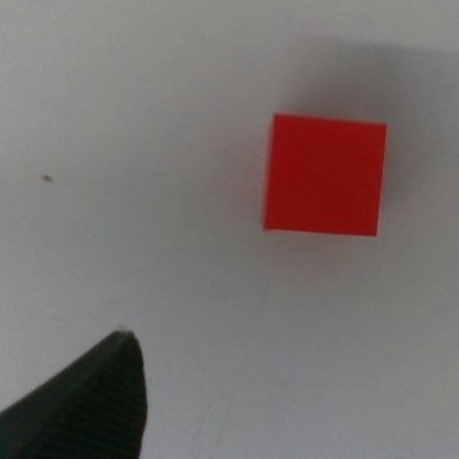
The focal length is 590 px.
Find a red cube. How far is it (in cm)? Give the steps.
Location: (324, 174)
Edge pixels: (318, 233), (330, 119)
Size in pixels = √((330 − 318)² + (233 − 119)²) = 115 px
Real size ≈ 4.8 cm
Distance = focal length × real size ÷ size in pixels = 590 × 4.8 ÷ 115 = 24.6 cm
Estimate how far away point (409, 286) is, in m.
0.313
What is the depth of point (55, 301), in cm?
29.5
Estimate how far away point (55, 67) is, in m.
0.286
